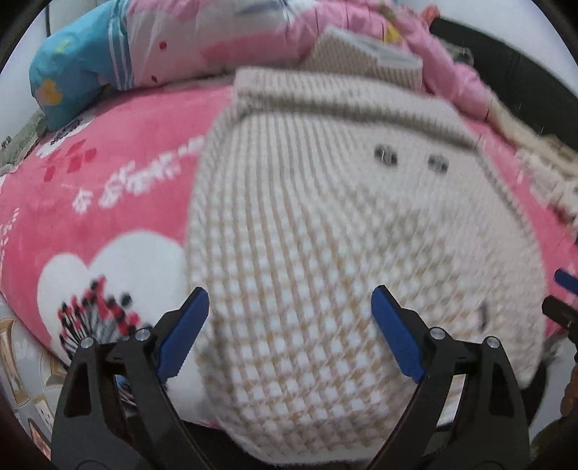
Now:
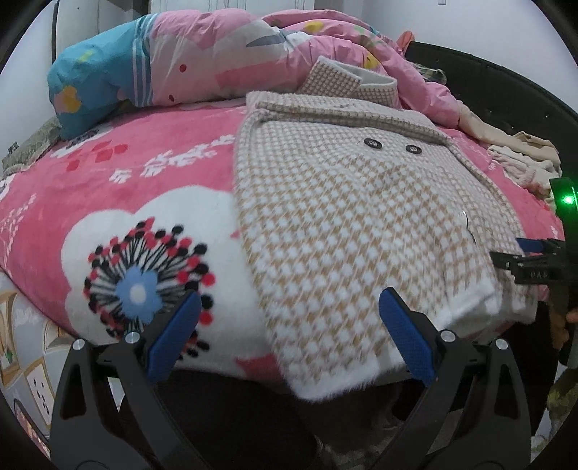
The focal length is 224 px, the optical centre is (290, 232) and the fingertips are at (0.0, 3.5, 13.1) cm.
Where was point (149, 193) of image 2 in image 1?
[103, 237]
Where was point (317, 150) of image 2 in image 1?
[309, 167]
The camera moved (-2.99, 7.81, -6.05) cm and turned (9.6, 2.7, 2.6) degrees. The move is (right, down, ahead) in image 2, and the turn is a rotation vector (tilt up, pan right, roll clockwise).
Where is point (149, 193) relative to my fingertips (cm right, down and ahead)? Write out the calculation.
In image 1: (103, 237)
Lens distortion: too large to triangulate
Depth ≈ 20.2 cm
Right of the camera ≈ -15.1 cm
Down from the camera ≈ -4.1 cm
Offset = (right, down, depth) - fingertips = (-15.1, -4.1, 20.2) - (0.0, 3.5, 13.1) = (-15.1, -7.6, 7.1) cm
Between the fingers? no
